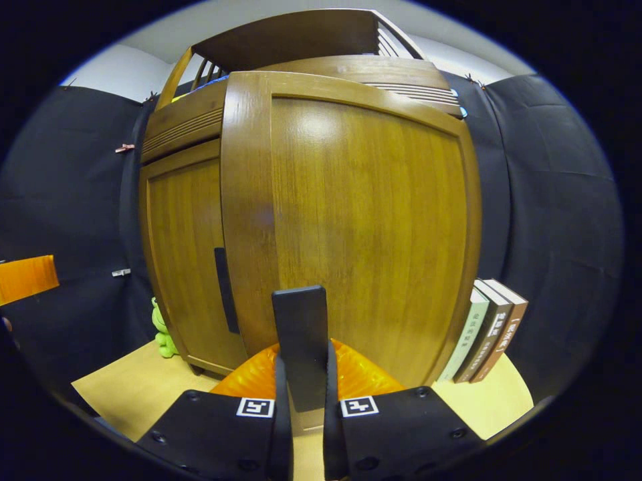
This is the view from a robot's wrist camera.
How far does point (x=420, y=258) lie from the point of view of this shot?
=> 18.6cm
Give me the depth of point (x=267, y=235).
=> 13.1cm
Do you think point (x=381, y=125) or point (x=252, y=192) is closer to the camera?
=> point (x=252, y=192)
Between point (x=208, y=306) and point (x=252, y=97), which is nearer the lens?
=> point (x=252, y=97)
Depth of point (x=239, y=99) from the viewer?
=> 10.7cm
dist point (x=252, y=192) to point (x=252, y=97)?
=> 7.9cm
